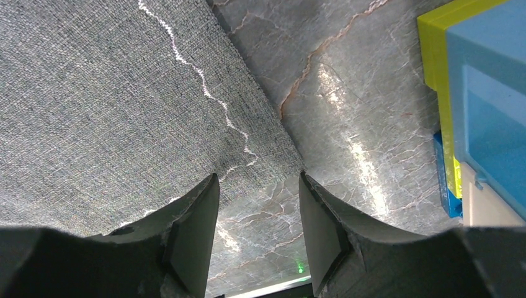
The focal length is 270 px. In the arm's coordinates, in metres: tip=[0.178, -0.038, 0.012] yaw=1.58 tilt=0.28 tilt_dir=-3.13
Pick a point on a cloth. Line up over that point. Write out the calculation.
Cloth: at (136, 110)
Where the gripper would land: (258, 171)
Error right in the picture ≈ -0.061 m
Error up in the picture ≈ 0.040 m
Picture right, in the arm's axes = (cos(yaw), sin(yaw)) = (cos(1.58), sin(1.58)) = (-0.009, 1.000)
Picture up, in the arm's axes = (-sin(yaw), cos(yaw)) = (-1.000, -0.009)
Move = error right × picture right + error up × picture up = -0.061 × (-0.009, 1.000) + 0.040 × (-1.000, -0.009) = (-0.039, -0.061) m
Goal = tip + move = (0.178, -0.038) + (-0.039, -0.061) = (0.139, -0.099) m
Length of the move = √((-0.039)² + (-0.061)²) = 0.072 m
Lined up to begin with (within 0.02 m)? 0.072 ≥ 0.02, so no
